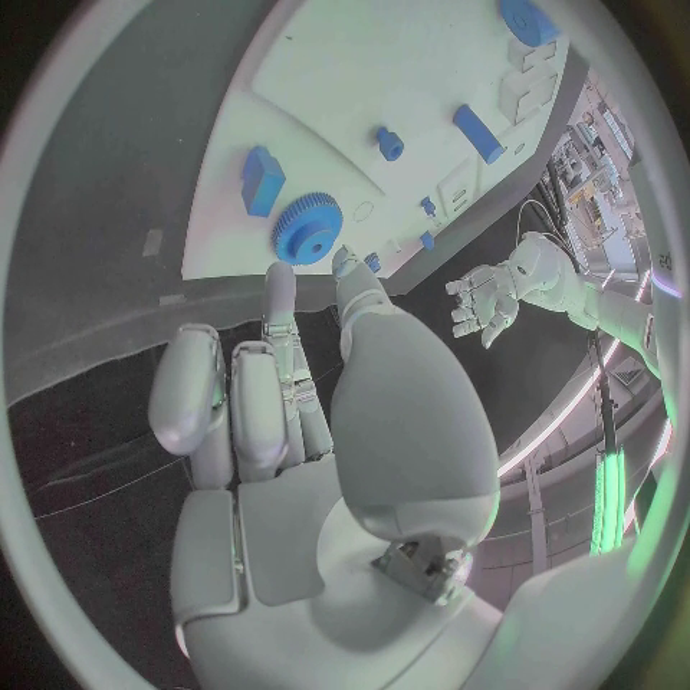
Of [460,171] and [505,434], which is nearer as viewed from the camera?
[460,171]

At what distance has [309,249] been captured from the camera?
5.54 inches

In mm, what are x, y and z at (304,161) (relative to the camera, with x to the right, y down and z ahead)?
(-21, -89, 97)

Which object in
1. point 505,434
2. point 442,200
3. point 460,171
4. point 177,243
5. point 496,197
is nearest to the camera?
point 177,243

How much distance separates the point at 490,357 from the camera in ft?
2.982

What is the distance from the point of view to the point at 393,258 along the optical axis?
334 mm

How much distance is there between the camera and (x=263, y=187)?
0.073 m

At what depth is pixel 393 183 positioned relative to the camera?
14.1 centimetres

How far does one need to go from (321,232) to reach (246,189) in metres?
0.063

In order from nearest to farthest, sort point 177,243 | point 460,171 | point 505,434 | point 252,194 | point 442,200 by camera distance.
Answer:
point 252,194 < point 177,243 < point 460,171 < point 442,200 < point 505,434

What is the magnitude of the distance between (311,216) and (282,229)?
0.022 metres

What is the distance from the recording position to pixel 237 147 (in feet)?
0.226

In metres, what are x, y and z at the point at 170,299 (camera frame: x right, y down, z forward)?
(-0.148, -0.032, 0.131)

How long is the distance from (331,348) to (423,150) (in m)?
0.732

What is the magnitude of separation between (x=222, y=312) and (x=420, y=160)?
0.239 m

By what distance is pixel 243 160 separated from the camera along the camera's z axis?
0.077m

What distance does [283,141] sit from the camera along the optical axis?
3.11 inches

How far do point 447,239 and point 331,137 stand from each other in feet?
1.437

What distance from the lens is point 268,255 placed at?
0.157 metres

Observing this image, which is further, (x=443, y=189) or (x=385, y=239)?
(x=385, y=239)

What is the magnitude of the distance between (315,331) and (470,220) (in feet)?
2.061

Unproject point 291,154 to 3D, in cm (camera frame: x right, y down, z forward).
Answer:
(-2.7, -8.7, 8.8)

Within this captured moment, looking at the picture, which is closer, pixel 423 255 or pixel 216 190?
pixel 216 190
